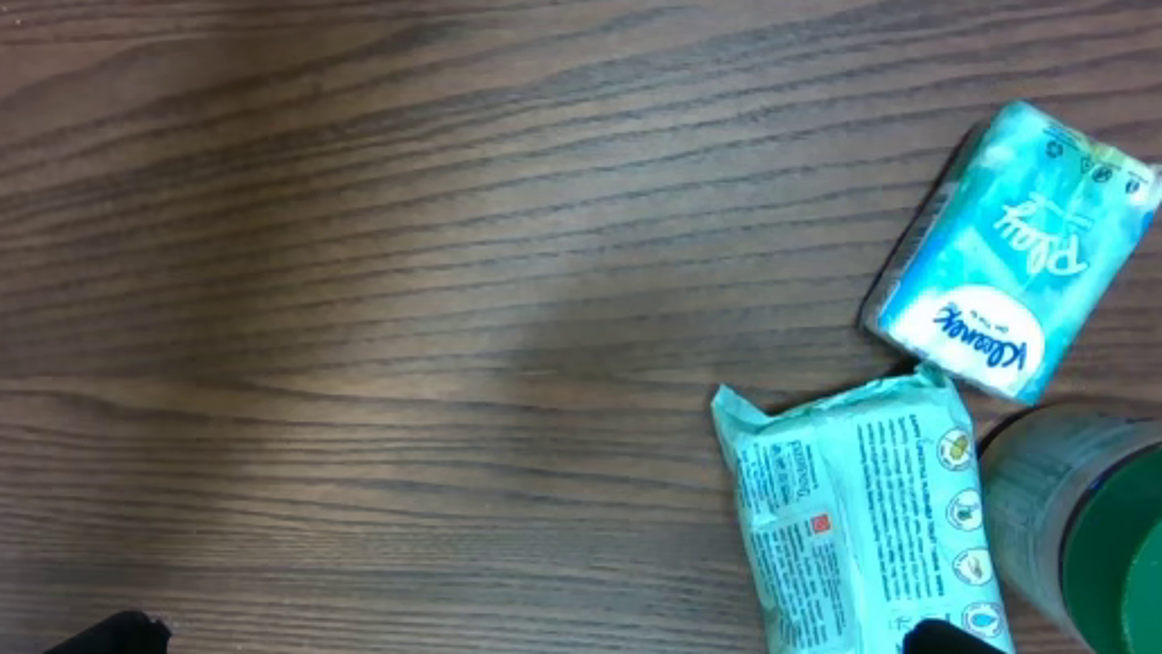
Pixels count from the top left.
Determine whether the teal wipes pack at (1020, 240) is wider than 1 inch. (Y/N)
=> Y
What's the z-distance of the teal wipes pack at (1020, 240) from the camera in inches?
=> 8.2 inches
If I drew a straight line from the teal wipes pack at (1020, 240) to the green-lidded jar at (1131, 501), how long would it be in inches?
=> 3.1 inches
